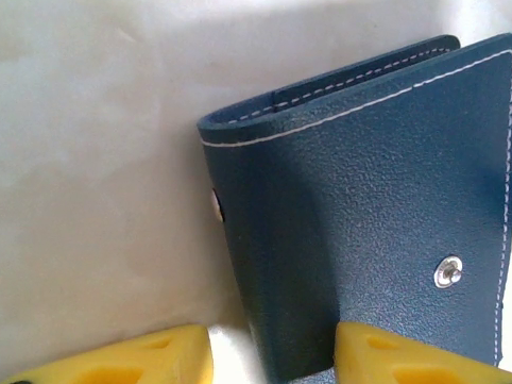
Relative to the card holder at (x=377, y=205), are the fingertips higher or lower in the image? In the image, the fingertips appear lower than the card holder at (x=377, y=205).
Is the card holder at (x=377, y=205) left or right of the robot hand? Right, that's it.
